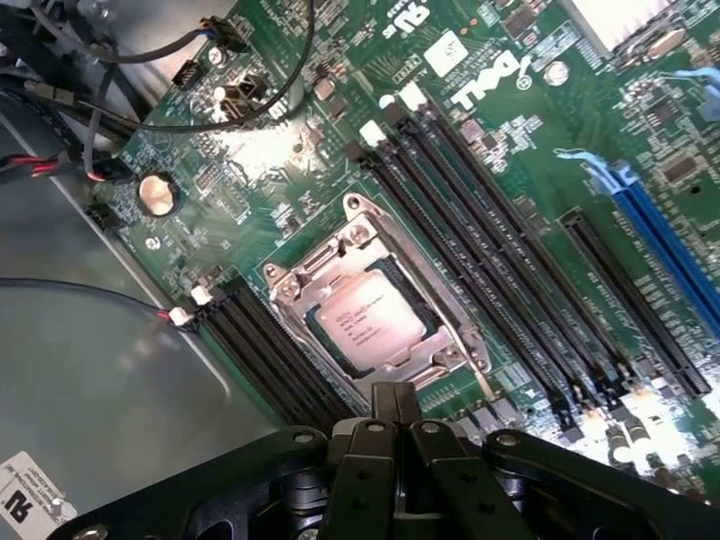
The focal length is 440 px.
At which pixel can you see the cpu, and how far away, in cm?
(368, 321), 20.3 cm

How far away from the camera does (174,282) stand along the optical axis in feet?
0.782

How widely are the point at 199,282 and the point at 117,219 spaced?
0.056 m

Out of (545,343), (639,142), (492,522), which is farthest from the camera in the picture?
(545,343)

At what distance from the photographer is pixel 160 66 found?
0.710 ft

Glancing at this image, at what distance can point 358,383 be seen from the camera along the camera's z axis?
0.217 meters

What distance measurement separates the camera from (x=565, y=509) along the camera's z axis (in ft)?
0.291

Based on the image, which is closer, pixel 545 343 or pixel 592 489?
pixel 592 489

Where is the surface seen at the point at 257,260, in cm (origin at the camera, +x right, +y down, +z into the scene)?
(-5.1, -0.7, 22.0)

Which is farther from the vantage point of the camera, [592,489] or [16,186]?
[16,186]

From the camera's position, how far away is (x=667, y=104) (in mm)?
154

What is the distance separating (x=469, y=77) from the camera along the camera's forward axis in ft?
0.553

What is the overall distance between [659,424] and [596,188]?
10.8 cm

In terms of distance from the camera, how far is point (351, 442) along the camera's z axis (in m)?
0.102

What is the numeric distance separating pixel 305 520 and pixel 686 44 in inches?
7.38

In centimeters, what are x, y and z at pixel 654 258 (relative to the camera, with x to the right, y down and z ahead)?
(11.4, -0.7, 17.0)

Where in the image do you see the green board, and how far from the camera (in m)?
(280,159), 0.200 m

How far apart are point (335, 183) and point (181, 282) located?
104mm

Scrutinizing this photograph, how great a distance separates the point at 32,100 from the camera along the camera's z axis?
0.780ft
